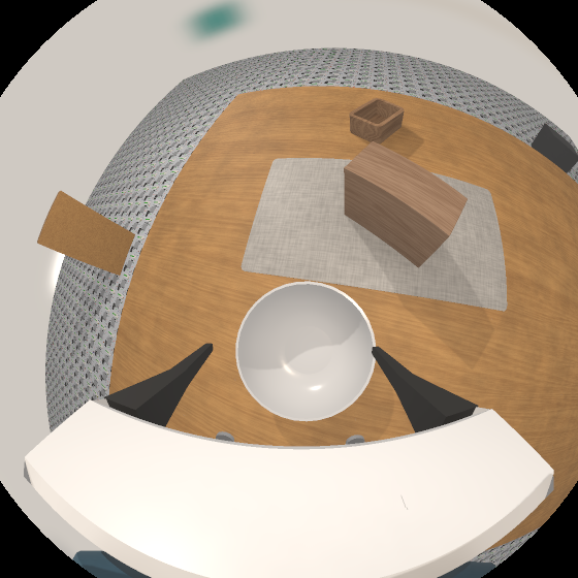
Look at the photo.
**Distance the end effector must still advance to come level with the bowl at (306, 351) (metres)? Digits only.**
0.123

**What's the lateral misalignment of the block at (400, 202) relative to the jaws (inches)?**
right: 4.2

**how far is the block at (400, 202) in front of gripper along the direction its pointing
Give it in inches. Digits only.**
2.9

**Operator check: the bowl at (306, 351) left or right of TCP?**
right

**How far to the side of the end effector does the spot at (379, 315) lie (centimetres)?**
right: 10.9

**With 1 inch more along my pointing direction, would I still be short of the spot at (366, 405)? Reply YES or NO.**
YES.

